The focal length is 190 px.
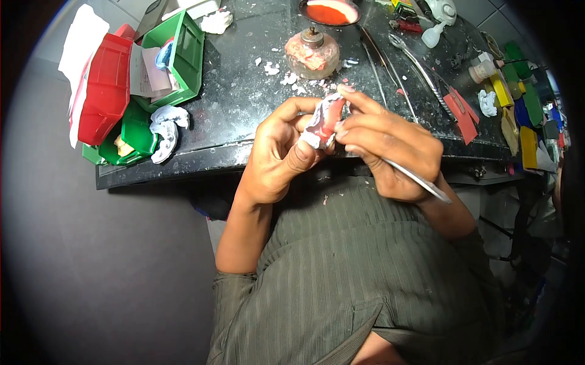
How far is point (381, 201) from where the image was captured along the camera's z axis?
256 millimetres

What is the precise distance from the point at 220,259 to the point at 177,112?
0.274 m

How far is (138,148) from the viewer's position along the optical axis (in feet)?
0.741

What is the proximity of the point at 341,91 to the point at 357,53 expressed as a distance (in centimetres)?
16.5

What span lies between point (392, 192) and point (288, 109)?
0.454ft

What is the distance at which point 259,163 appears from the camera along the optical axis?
18.9 centimetres

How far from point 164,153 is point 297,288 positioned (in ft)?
0.937

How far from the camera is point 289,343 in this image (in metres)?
0.160

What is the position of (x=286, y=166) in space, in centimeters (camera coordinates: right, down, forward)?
(-0.3, -2.3, 16.8)

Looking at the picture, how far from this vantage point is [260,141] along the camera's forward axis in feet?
0.607

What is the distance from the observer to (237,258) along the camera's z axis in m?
0.310

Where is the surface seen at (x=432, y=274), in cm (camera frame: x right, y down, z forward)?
(16.9, 9.7, 15.8)

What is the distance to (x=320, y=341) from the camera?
0.150m

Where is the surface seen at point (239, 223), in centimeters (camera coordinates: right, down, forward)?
(-7.1, 4.4, 26.0)

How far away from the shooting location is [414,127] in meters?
0.133

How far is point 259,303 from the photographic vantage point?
0.208m

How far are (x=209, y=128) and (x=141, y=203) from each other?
1.703ft

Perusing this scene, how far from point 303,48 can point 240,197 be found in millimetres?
210
